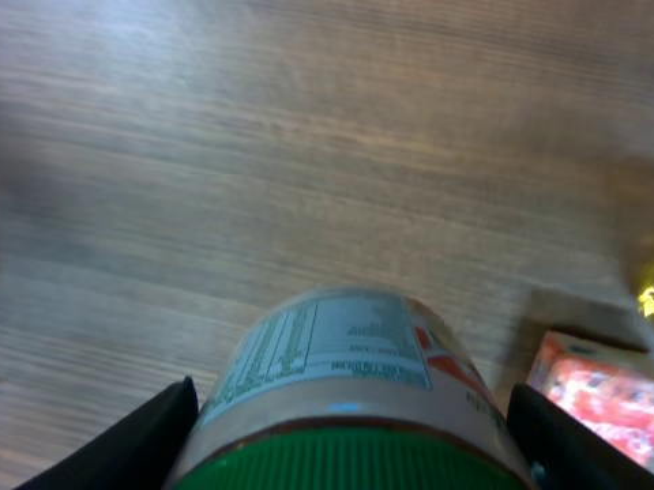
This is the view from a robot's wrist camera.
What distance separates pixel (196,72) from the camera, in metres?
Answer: 0.192
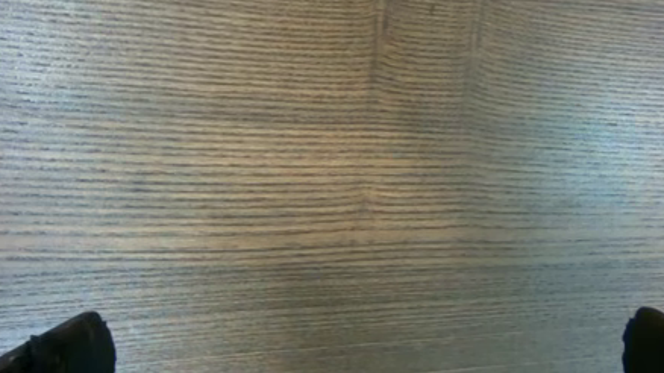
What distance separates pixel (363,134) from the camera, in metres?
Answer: 0.175
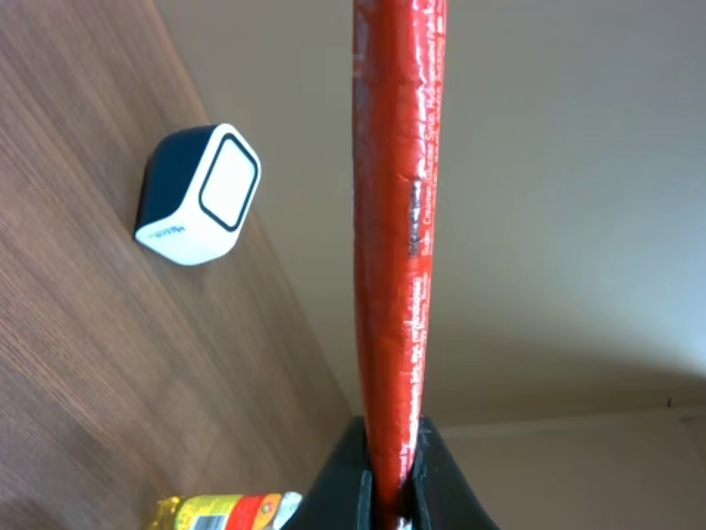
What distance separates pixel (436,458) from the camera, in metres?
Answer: 0.072
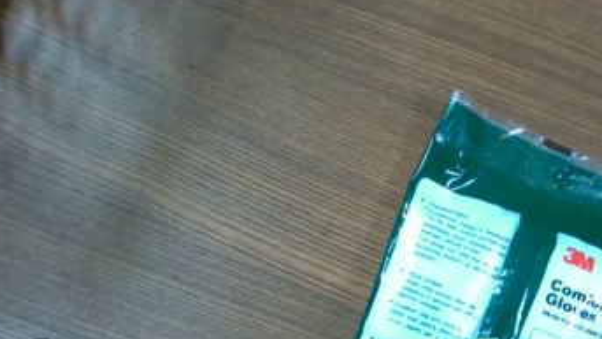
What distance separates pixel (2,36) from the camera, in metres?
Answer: 0.298
